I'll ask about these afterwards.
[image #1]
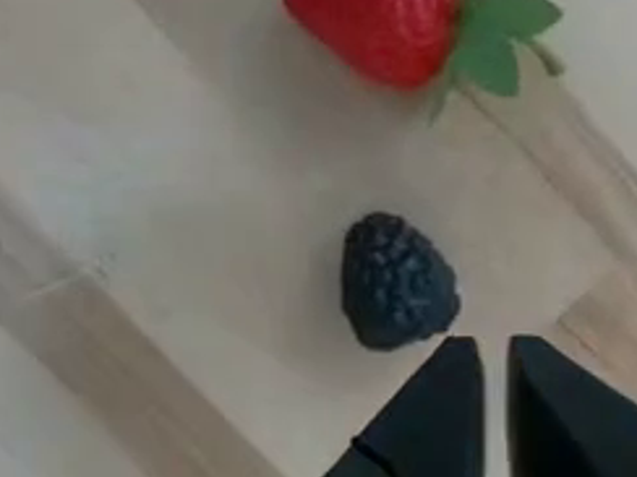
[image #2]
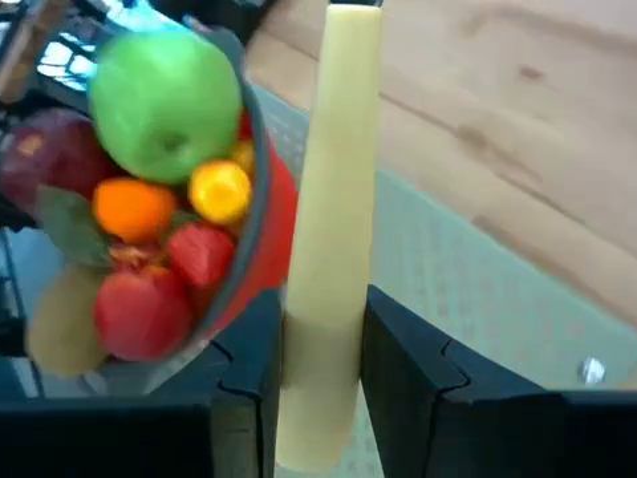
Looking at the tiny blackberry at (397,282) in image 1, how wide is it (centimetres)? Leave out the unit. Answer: 2.1
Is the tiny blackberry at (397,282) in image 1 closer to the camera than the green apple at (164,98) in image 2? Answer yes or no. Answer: yes
